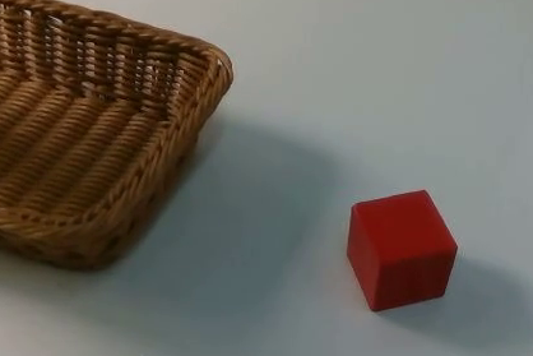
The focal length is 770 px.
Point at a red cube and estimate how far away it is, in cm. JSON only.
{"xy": [402, 246], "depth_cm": 45.2}
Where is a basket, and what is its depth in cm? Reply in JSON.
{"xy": [51, 118], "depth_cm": 57.8}
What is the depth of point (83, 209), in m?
0.518
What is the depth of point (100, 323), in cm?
47.3
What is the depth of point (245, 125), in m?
0.597
